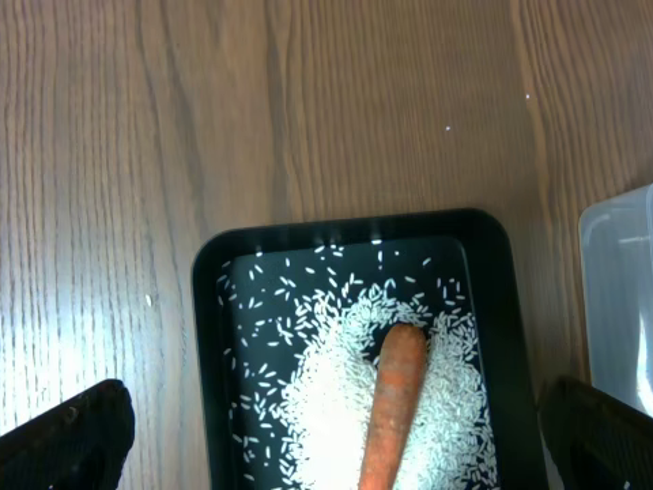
* **distance camera to the point at (516,460):** 10.7 in
* **distance camera to the point at (181,191):** 11.0 in
* **distance camera to the point at (626,300):** 11.0 in
* **distance camera to the point at (429,225):** 11.3 in
* **distance camera to the point at (509,38):** 13.2 in
* **distance camera to the point at (448,368):** 11.4 in
* **depth at the point at (249,259):** 11.0 in
* **measured distance the point at (448,368) to the point at (516,460):** 2.7 in
